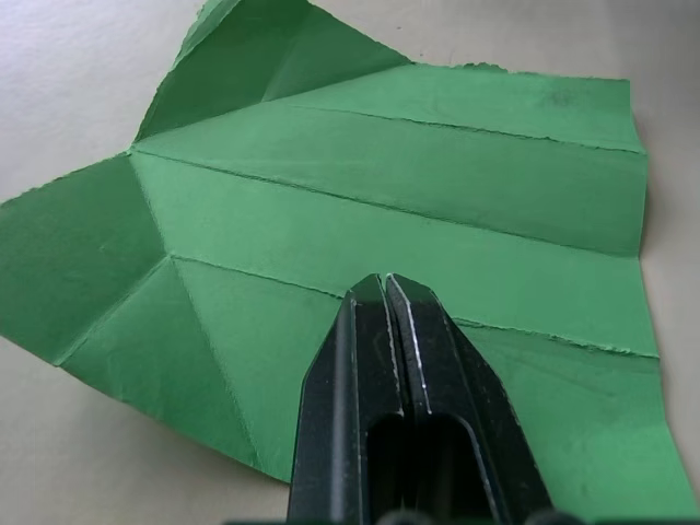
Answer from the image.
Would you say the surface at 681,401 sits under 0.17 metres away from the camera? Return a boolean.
true
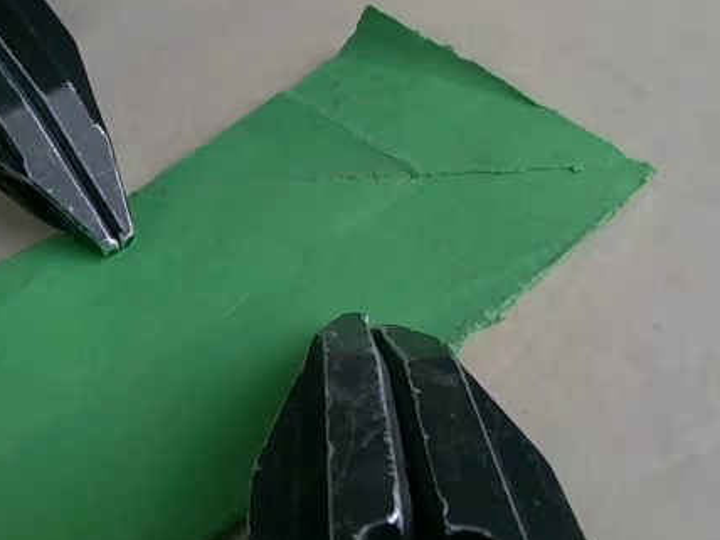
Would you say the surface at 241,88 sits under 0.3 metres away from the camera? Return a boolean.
true
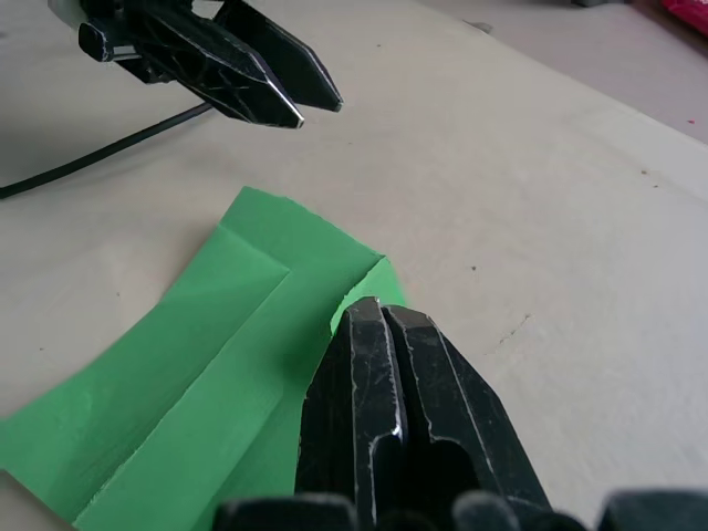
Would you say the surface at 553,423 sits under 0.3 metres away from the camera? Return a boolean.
true
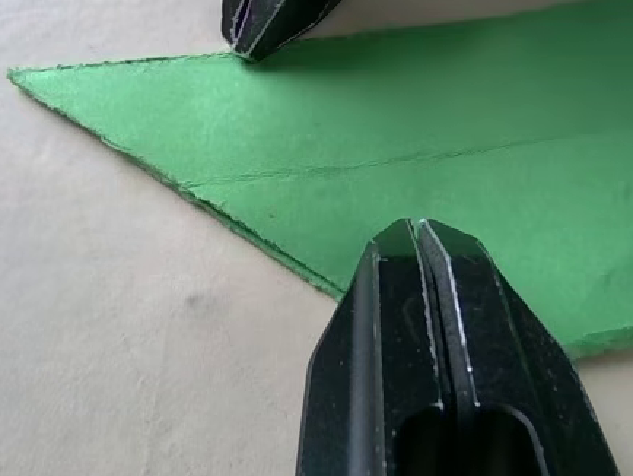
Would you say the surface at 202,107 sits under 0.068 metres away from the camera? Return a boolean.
false
